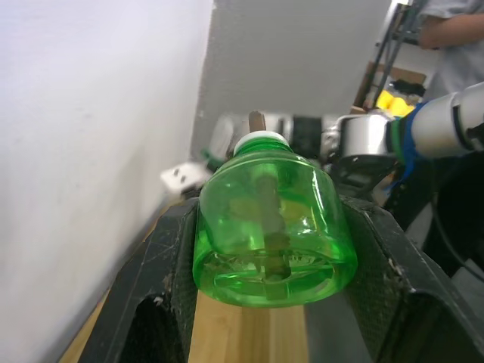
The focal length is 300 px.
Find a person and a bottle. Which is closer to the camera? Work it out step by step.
Person: at (454, 38), depth ~ 89.7 cm
Bottle: at (265, 227), depth ~ 7.3 cm
Depths: 7.3 < 89.7
Closer: bottle
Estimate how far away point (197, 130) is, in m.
0.710
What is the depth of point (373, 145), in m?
0.311
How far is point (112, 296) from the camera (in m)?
0.060
